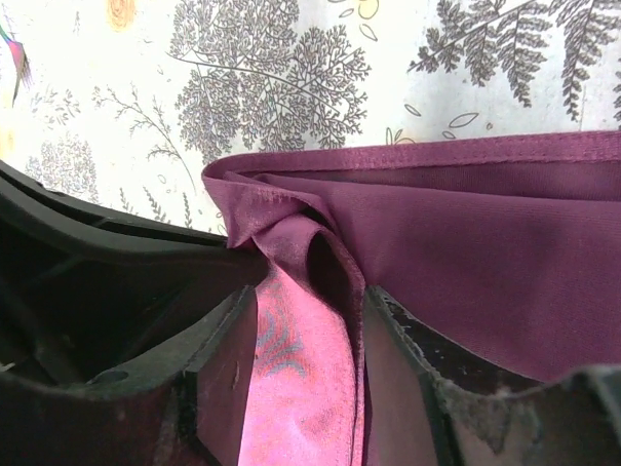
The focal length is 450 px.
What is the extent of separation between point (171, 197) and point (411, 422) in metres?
0.202

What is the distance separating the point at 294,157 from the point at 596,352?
4.84 inches

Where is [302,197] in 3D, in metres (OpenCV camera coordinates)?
(-0.003, -0.012, 0.157)

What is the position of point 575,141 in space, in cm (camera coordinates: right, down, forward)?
(7.0, -2.4, 11.7)

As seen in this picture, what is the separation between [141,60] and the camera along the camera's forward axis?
0.834ft

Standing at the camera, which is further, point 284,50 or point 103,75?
point 103,75

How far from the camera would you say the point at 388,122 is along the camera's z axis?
0.507 feet

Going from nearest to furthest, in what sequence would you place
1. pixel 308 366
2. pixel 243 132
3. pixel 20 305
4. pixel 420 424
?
pixel 420 424, pixel 20 305, pixel 308 366, pixel 243 132

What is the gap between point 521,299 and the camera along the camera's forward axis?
0.126 metres

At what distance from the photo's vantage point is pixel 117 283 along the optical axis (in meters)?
0.127

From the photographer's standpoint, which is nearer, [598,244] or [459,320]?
[598,244]

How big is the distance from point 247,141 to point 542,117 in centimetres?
12.2

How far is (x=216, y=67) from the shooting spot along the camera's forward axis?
21.1 cm

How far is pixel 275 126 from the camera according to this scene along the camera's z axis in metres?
0.190

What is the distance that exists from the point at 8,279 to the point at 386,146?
11.7 centimetres

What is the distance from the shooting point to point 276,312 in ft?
0.612

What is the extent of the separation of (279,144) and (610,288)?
12.9 centimetres

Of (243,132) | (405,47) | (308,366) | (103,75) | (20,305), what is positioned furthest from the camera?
(103,75)

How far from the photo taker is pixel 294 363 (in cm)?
18.5

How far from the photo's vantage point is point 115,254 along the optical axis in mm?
116

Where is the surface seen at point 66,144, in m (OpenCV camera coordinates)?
(-0.185, -0.067, 0.335)

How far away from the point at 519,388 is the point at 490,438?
21 mm
